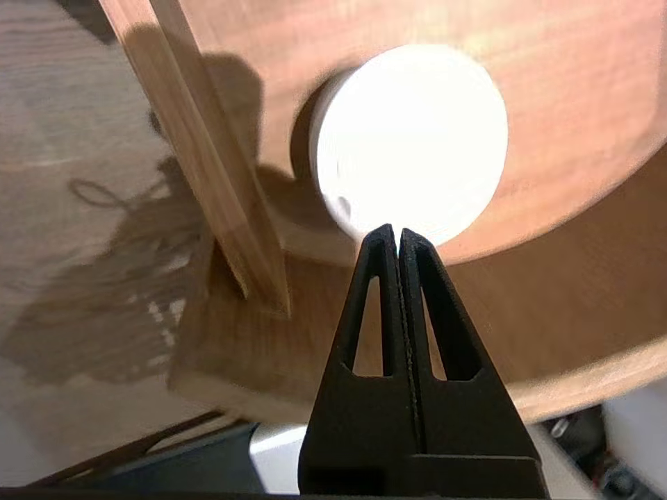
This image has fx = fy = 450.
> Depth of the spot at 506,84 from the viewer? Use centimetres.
23.0 centimetres
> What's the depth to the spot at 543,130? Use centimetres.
24.4 centimetres
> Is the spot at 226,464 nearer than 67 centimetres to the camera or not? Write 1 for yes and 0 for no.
1
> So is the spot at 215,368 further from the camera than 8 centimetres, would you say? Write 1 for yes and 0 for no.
1
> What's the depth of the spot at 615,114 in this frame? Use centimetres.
24.7 centimetres
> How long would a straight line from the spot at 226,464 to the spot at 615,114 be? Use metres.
0.304 metres
